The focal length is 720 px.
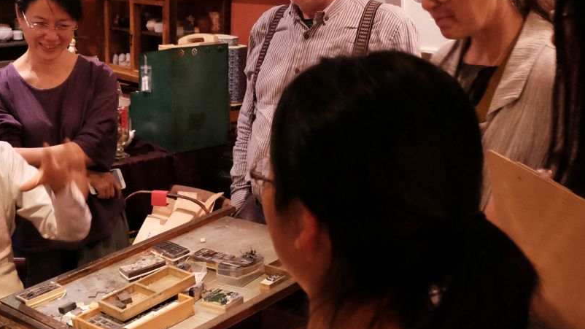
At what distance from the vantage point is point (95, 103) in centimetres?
261

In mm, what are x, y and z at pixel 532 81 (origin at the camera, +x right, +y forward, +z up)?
(540, 1716, 189)

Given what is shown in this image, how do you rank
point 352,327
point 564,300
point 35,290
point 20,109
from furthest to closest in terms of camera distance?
point 20,109
point 35,290
point 564,300
point 352,327

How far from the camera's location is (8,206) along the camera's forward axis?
6.84 ft

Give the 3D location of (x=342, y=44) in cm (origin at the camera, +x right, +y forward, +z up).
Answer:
(16, 248, 41)

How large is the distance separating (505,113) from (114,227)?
1.46 metres

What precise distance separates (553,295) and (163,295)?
3.18 ft

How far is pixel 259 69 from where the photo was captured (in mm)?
2691

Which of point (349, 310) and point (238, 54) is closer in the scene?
point (349, 310)

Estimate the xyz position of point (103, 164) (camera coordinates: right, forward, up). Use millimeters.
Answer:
(-708, 2621, 0)

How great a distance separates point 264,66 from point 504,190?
5.46ft

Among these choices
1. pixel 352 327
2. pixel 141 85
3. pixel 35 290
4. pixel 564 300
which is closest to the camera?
pixel 352 327

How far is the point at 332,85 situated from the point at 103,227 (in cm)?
193

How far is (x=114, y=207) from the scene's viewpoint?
8.41 ft

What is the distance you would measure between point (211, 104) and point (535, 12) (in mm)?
2220

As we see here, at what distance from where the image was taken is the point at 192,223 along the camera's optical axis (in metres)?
2.28

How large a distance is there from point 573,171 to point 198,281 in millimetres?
1066

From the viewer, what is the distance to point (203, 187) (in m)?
3.81

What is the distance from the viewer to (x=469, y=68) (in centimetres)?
190

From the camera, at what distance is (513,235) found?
108 cm

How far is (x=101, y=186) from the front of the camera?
8.23 ft

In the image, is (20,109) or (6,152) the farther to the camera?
(20,109)
